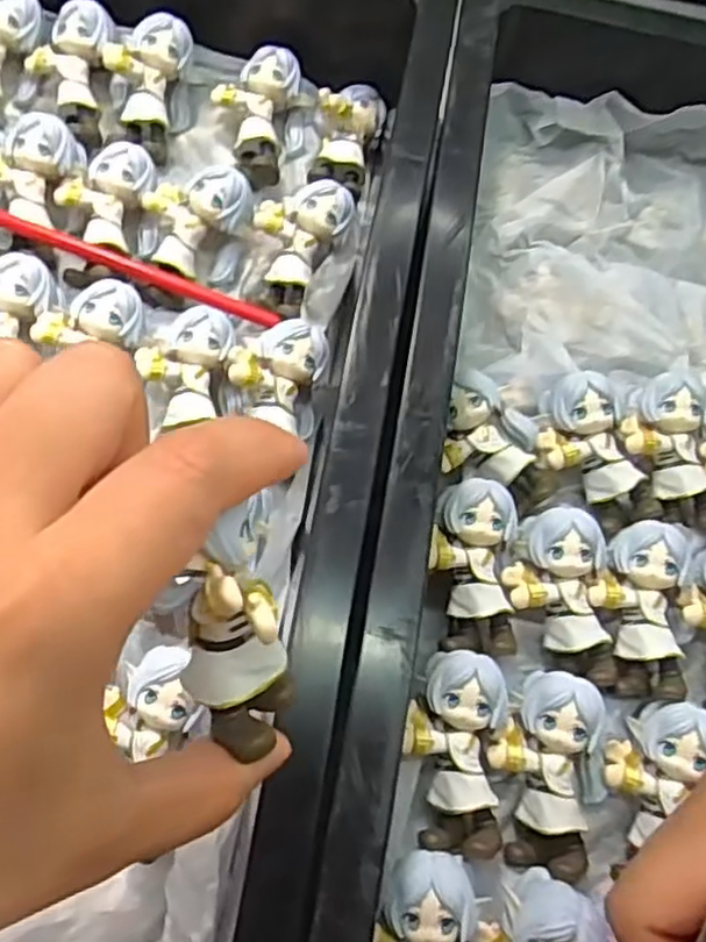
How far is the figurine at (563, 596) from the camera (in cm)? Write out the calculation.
Opposite edges: (551, 507), (603, 688)
Actual size ≈ 6.8 cm
Size in pixels = √((603 - 551)² + (688 - 507)²) = 188 px
Focal length ≈ 780 px
Depth = focal length × actual size / size in pixels = 780 × 6.8 / 188 = 28.2 cm
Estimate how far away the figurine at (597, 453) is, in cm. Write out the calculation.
Opposite edges: (555, 382), (615, 533)
Actual size ≈ 6.4 cm
Size in pixels = √((615 - 555)² + (533 - 382)²) = 162 px
Depth = focal length × actual size / size in pixels = 780 × 6.4 / 162 = 30.8 cm
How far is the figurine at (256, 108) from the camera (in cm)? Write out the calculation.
Opposite edges: (288, 49), (255, 189)
Actual size ≈ 6.4 cm
Size in pixels = √((288 - 255)² + (189 - 49)²) = 144 px
Depth = focal length × actual size / size in pixels = 780 × 6.4 / 144 = 34.7 cm
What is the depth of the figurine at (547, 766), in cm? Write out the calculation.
Opposite edges: (556, 671), (556, 879)
Actual size ≈ 7.1 cm
Size in pixels = 879 - 671 = 208 px
Depth = focal length × actual size / size in pixels = 780 × 7.1 / 208 = 26.6 cm
